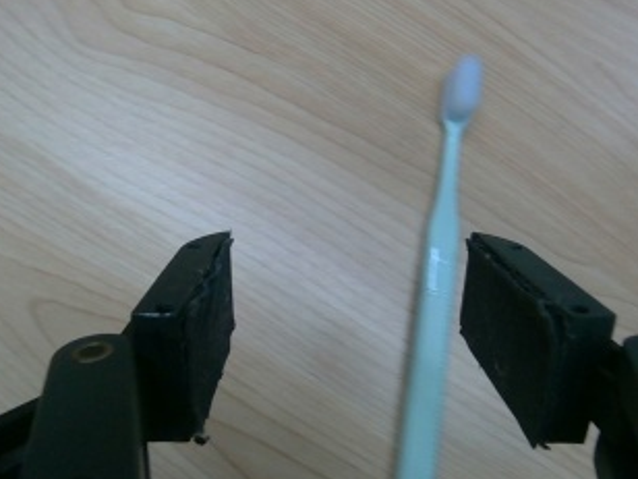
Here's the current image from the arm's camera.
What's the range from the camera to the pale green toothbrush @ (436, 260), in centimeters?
Somewhere near 17.4 centimeters.
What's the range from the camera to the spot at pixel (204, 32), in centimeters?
Somewhere near 19.0 centimeters.
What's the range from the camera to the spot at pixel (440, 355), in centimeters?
Somewhere near 16.4 centimeters.
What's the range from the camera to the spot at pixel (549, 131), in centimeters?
Somewhere near 20.1 centimeters.
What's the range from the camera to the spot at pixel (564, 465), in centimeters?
Somewhere near 16.2 centimeters.
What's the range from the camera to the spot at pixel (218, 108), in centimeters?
Somewhere near 18.1 centimeters.
